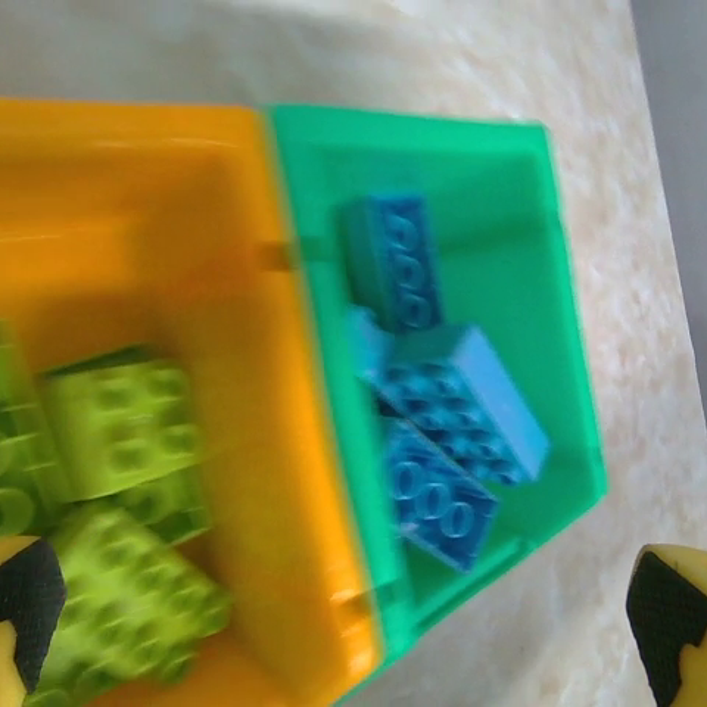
How far apart are the jaw tips and the green bin at [495, 177]? I need it in centimeters. Round it. 17
